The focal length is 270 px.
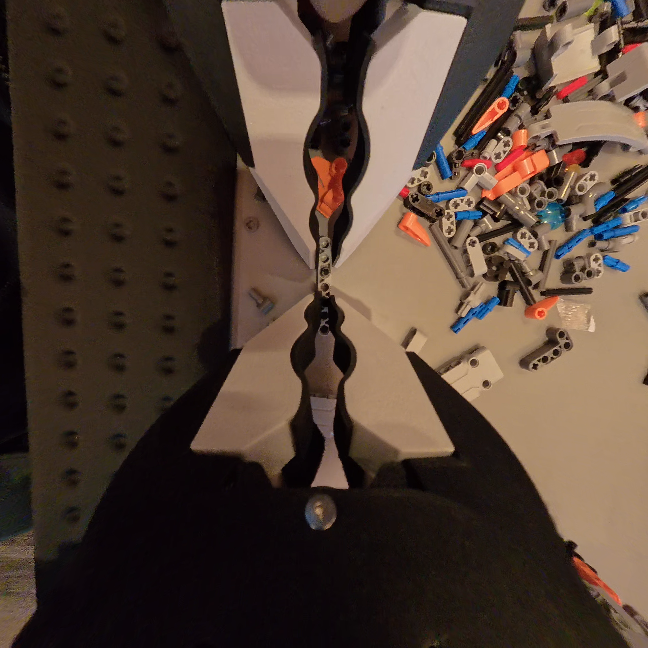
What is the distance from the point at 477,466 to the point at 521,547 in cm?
1.4

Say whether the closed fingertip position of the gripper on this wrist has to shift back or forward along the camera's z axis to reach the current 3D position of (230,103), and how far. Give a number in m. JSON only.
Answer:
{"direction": "back", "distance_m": 0.069}

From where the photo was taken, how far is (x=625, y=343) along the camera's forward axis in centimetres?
17.9

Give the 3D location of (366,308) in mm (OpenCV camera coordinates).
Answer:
(26, -9, 166)

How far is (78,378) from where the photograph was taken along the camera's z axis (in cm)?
13.8

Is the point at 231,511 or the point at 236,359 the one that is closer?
the point at 231,511

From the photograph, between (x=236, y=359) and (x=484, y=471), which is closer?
(x=484, y=471)

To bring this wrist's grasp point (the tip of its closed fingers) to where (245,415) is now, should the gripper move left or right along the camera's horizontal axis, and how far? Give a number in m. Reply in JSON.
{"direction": "left", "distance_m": 0.021}

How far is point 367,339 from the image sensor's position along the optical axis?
100 millimetres

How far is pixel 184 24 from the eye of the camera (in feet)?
0.230

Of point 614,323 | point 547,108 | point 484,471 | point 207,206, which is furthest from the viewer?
point 614,323

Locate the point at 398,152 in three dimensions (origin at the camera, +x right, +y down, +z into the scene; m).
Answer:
(0.027, -0.062, 0.099)

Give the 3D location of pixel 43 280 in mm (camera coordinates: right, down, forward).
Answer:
(-136, -21, 132)

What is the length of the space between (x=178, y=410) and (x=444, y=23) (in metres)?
0.126

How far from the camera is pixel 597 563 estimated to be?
196mm

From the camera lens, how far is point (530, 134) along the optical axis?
0.500 feet

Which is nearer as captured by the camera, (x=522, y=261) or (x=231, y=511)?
(x=231, y=511)

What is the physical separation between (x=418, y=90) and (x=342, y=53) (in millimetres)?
94

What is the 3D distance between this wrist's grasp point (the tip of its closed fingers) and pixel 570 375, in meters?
0.171

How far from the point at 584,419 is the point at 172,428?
9.64 inches

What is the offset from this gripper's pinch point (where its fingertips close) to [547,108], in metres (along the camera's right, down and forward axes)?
(0.128, -0.109, 0.004)

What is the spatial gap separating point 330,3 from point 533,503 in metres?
0.144

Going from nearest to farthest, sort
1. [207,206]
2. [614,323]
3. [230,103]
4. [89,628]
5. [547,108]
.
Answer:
[89,628] → [230,103] → [207,206] → [547,108] → [614,323]

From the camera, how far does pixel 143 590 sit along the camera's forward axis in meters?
0.041

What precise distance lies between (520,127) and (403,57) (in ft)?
0.409

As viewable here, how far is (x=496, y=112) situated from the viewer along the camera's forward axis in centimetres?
14.8

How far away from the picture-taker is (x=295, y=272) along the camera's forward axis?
0.526 feet
